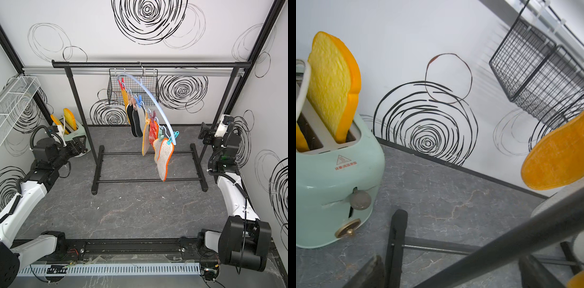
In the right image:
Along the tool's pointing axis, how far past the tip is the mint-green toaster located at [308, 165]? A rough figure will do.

About 0.11 m

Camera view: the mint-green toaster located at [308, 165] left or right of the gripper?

Left

